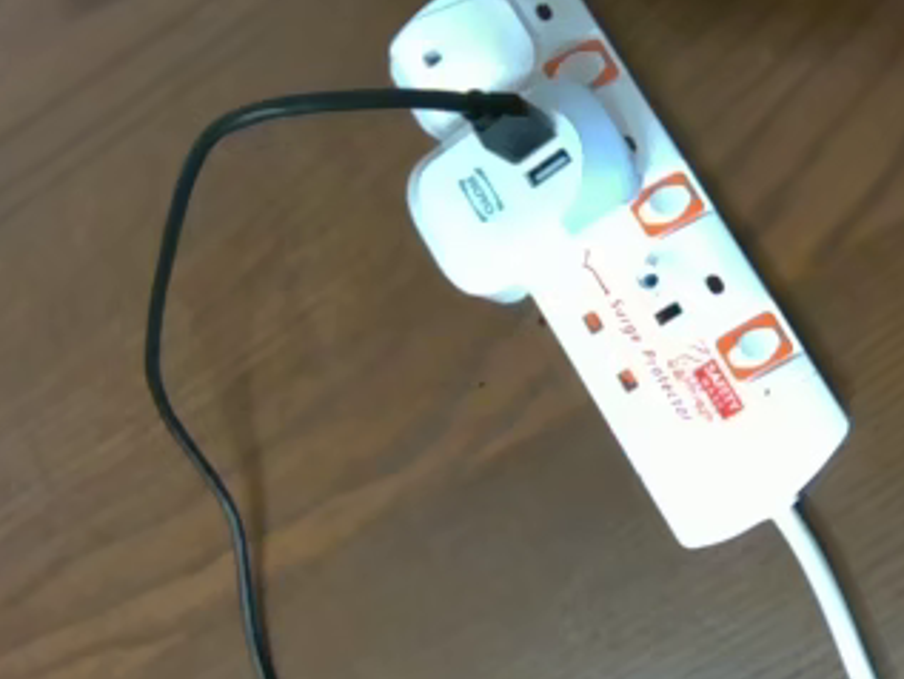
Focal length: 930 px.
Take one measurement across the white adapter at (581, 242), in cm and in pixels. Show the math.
True span ≈ 20.8 cm
Endpoints: (428, 3), (760, 521)
Apparent span = √((760 - 428)² + (521 - 3)²) = 615 px
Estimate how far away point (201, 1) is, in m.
0.370
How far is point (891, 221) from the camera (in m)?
0.302
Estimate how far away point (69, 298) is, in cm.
38.8
